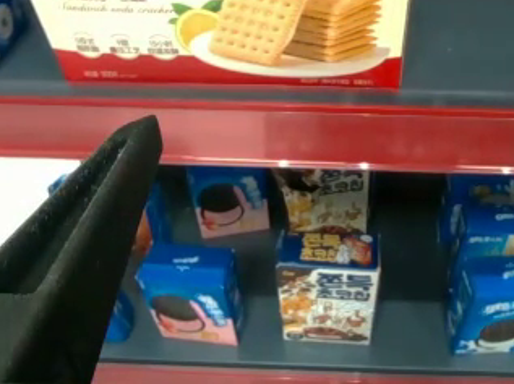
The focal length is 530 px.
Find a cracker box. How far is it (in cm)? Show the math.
Position in the image: (329, 261)
Edge pixels: (279, 288), (376, 288)
Apparent size = 376 - 279 = 97 px
Physical size ≈ 10.9 cm
Distance from the camera = focal length * physical size / apparent size = 530 * 10.9 / 97 = 59.6 cm
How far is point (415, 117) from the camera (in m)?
0.315
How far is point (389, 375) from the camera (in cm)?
65.9
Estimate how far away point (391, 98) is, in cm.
32.0
